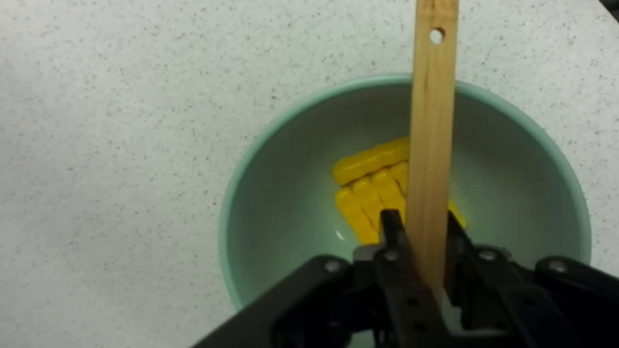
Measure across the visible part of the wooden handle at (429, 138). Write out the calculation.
Real size ≈ 1.4 cm
Edge pixels: (410, 138), (452, 140)
Size in pixels = √((452 − 410)² + (140 − 138)²) = 42 px
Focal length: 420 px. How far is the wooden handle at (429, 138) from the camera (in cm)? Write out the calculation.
Distance = focal length × real size / size in pixels = 420 × 1.4 / 42 = 14.0 cm
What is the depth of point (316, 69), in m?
0.256
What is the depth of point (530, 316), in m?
0.092
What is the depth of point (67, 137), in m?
0.290
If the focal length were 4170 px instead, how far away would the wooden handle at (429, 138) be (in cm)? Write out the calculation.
Distance = focal length × real size / size in pixels = 4170 × 1.4 / 42 = 139.0 cm
